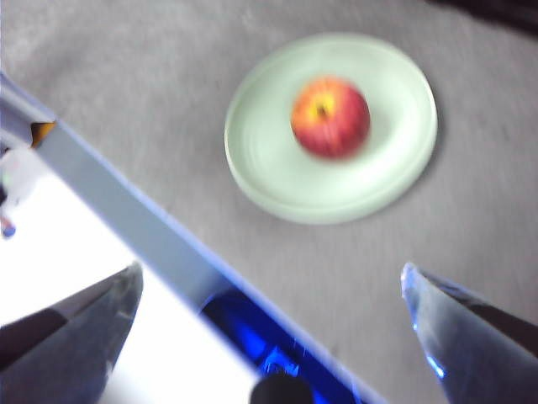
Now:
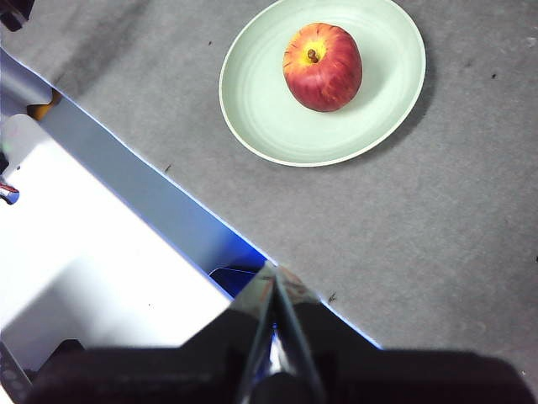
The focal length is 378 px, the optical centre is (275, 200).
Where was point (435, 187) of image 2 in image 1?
[442, 245]
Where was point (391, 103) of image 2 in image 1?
[398, 157]
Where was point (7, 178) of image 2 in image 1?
[7, 210]
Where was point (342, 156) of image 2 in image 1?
[348, 208]
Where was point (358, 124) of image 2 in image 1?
[365, 176]
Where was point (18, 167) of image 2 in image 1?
[16, 201]
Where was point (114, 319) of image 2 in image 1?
hidden
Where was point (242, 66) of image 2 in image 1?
[249, 111]
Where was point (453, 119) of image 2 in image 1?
[461, 175]
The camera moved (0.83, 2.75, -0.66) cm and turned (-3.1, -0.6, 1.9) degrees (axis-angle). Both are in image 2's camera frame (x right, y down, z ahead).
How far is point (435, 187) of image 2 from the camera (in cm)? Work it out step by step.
Same point in image 1: (442, 245)
Lens distortion: small
Corrected for the turn = (442, 245) rotated by (3.1, 0.6, -1.9) degrees = (447, 219)
Parallax in y = 219 - 187 = 32 px
Pixels from centre = 219 - 200 = 19 px
Depth = (focal length × move down - pixels from centre × move ahead) / parallax = (378 × 2.75 - 19 × (-0.66)) / 32 = (1039.5 - (-12.54)) / 32 = 1052.04 / 32 = 32.9 cm
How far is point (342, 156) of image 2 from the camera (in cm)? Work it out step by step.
Same point in image 1: (348, 208)
Lens distortion: small
Corrected for the turn = (348, 208) rotated by (3.1, 0.6, -1.9) degrees = (352, 185)
Parallax in y = 185 - 156 = 29 px
Pixels from centre = 185 - 200 = -15 px
Depth = (focal length × move down - pixels from centre × move ahead) / parallax = (378 × 2.75 - (-15) × (-0.66)) / 29 = (1039.5 - 9.9) / 29 = 1029.6 / 29 = 35.5 cm
